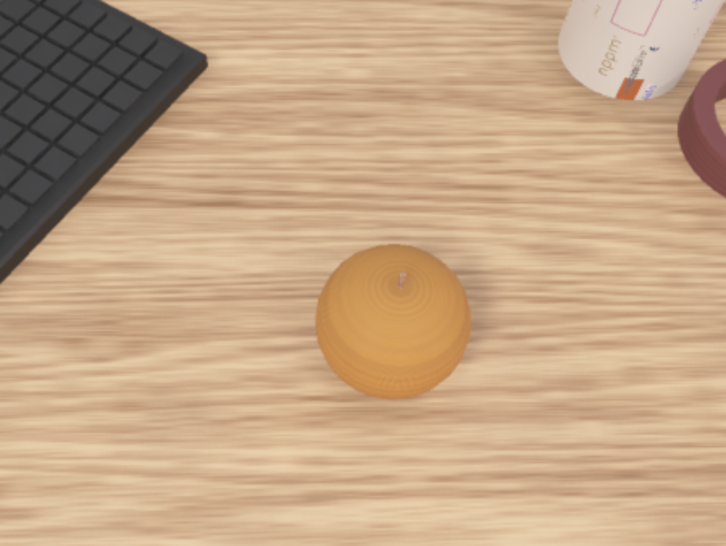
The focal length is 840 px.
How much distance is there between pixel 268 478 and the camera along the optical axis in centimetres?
39.2

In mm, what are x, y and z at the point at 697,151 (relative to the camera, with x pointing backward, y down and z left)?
(-493, -70, -193)

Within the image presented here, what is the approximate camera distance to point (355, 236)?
463 mm

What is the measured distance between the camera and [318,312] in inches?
15.32

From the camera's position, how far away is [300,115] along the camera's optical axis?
504 mm

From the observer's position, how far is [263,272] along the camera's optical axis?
0.448 meters

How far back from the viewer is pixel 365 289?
0.371m

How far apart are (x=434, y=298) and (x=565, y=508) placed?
121 millimetres

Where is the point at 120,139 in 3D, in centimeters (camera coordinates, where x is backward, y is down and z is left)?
(-47.0, -7.4, 13.5)

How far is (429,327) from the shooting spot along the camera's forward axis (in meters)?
0.368

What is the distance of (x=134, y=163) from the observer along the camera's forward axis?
47.8 cm

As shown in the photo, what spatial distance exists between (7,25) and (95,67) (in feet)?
0.202

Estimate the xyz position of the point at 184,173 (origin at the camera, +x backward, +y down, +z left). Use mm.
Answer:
(-477, -56, 101)

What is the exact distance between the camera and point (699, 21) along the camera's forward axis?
471mm

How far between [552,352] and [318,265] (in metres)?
0.131
